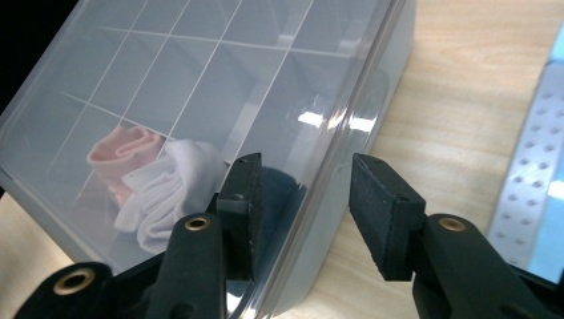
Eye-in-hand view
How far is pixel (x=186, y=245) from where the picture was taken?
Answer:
0.064 meters
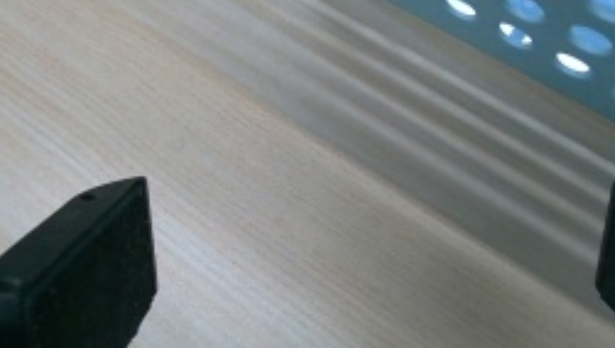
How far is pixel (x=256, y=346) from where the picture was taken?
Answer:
0.150 meters
